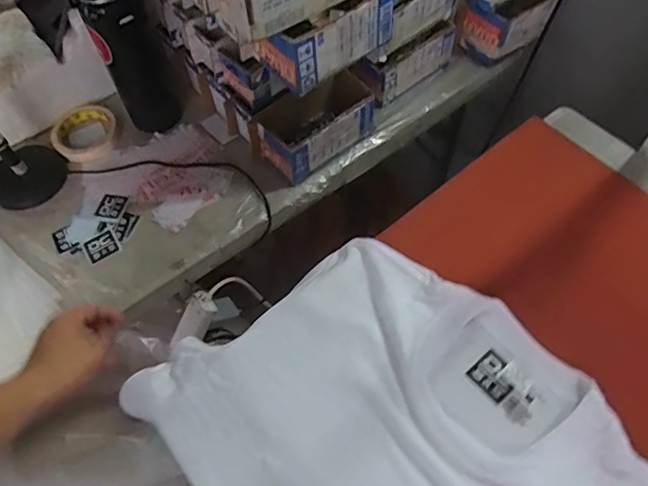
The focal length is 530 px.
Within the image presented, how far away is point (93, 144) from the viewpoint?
817 mm

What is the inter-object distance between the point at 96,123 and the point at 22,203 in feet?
0.555

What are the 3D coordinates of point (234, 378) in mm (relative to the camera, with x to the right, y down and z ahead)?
(-82, 124, 484)

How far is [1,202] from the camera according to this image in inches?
30.16

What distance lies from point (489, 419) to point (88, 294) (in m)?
0.509

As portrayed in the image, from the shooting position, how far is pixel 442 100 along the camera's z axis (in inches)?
33.37

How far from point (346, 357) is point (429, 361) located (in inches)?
2.99

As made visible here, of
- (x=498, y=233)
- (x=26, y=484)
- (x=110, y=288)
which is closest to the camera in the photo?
(x=498, y=233)

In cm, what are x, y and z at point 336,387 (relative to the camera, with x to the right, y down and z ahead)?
(1.1, 12.9, 47.3)

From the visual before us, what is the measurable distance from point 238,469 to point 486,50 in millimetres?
732

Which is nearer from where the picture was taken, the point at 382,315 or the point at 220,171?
the point at 382,315

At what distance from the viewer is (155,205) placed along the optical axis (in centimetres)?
75.9

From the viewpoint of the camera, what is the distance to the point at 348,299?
1.691 ft

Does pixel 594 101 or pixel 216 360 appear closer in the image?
pixel 216 360

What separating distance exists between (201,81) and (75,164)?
0.227 metres

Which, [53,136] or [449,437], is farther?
[53,136]

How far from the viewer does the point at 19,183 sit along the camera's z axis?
0.774m

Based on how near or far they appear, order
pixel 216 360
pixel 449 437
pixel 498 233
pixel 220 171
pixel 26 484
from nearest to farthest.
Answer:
pixel 449 437, pixel 216 360, pixel 498 233, pixel 220 171, pixel 26 484

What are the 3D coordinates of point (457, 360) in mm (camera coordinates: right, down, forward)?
(122, 107, 482)

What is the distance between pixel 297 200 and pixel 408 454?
407 mm

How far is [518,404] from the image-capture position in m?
0.460

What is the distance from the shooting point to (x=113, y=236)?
0.737m

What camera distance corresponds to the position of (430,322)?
0.502 metres
